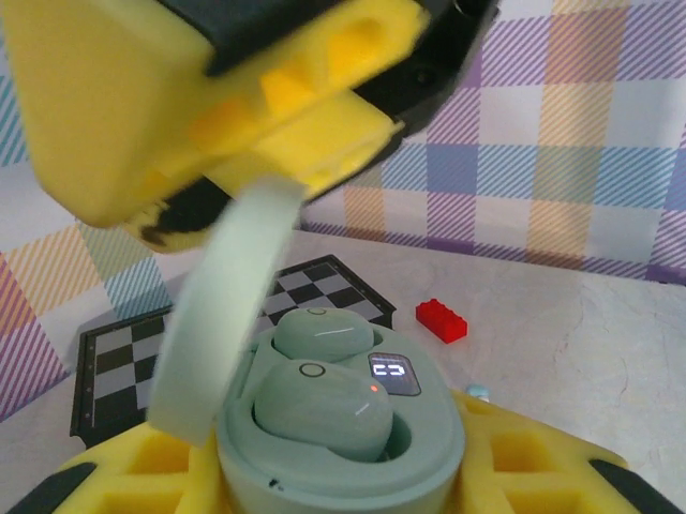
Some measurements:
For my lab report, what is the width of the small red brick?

Just about 0.036 m.

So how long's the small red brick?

About 0.067 m.

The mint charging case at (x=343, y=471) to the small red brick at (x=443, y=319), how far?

Best guess: 0.477 m.

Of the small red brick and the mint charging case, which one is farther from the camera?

My answer is the small red brick.

